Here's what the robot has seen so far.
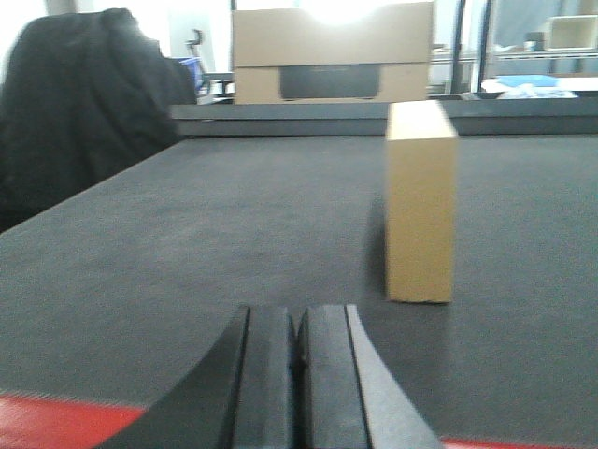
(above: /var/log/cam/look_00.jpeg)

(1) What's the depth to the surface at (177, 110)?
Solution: 1192 mm
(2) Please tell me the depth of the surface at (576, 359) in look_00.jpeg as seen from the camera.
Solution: 341 mm
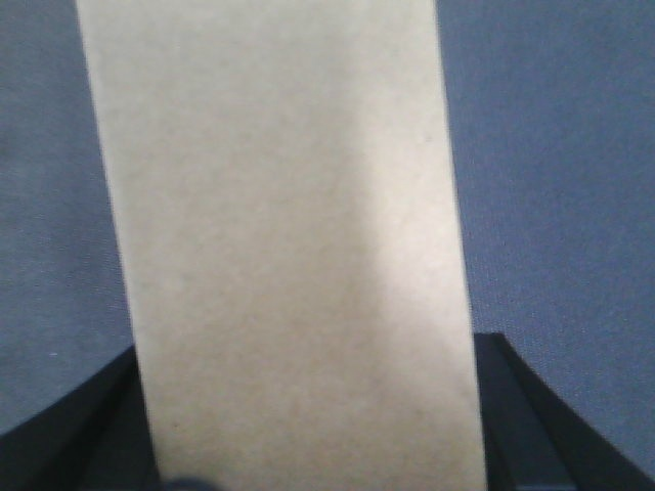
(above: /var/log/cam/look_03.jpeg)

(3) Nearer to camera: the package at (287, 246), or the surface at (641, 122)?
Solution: The package at (287, 246)
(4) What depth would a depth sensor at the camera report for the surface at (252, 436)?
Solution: 76 mm
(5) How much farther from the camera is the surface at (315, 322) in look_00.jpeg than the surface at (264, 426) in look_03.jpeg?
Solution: 26 mm
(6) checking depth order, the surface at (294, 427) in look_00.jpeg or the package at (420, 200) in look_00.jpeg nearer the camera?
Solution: The surface at (294, 427) in look_00.jpeg
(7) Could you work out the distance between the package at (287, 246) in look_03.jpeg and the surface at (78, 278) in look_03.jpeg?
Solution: 256 mm
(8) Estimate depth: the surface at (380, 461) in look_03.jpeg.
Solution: 76 mm
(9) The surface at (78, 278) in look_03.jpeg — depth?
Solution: 291 mm
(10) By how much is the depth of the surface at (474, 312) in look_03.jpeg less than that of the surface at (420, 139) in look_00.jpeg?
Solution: 100 mm
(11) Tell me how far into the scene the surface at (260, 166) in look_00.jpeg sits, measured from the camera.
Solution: 912 mm
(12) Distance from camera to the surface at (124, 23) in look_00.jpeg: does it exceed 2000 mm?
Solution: No
